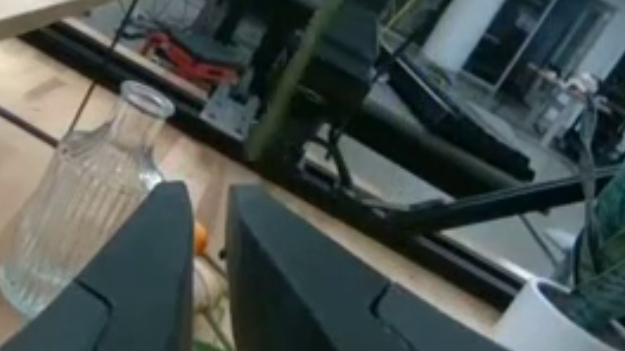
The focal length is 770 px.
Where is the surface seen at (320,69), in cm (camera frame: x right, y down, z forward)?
(0.6, -10.2, 75.0)

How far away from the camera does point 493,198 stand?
2.917ft

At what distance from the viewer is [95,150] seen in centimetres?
38.3

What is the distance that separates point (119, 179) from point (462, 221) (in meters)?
0.57

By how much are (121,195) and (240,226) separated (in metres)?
0.31

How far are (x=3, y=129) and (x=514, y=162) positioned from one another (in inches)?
32.60

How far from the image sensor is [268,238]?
0.289 feet

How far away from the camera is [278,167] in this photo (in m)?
0.87

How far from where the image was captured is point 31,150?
1.937 feet

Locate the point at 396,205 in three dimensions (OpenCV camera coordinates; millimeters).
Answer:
(90, 31, 928)

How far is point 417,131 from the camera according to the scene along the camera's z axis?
3.818ft

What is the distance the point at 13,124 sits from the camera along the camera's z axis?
2.007ft

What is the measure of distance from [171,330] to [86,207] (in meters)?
0.33

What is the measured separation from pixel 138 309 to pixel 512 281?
881 mm

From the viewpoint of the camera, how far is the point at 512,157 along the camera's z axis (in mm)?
1223

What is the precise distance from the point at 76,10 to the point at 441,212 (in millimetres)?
548

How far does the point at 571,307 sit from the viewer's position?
2.365ft

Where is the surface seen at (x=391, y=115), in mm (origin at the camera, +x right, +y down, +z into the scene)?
(109, -90, 1163)
